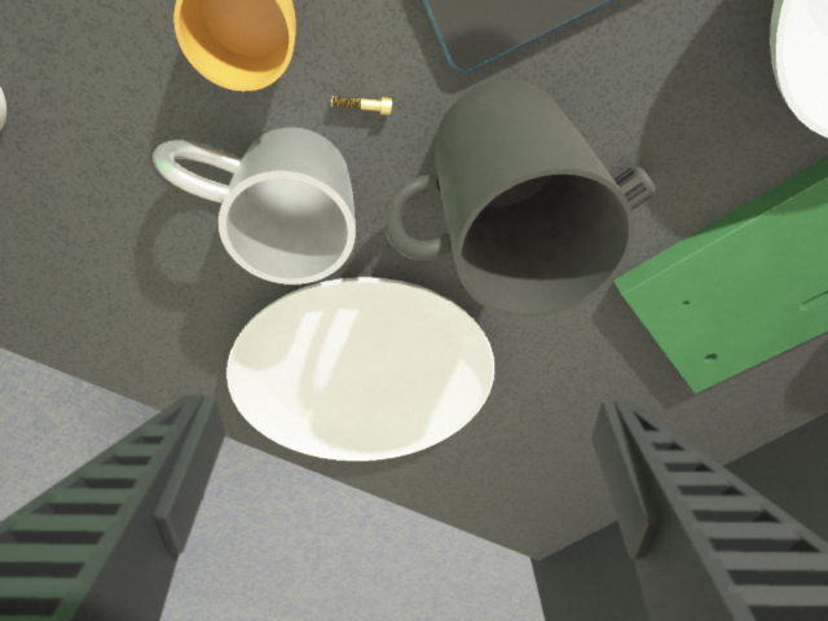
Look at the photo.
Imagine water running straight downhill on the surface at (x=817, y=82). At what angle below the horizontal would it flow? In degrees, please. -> 45
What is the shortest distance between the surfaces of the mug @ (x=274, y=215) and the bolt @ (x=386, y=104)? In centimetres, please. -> 2.0
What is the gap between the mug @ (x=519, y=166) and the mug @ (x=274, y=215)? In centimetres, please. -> 1.6
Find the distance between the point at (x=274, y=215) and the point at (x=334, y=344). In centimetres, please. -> 12.4
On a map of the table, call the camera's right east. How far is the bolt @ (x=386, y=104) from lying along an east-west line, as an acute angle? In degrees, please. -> 7
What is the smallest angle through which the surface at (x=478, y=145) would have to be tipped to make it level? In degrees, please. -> 89
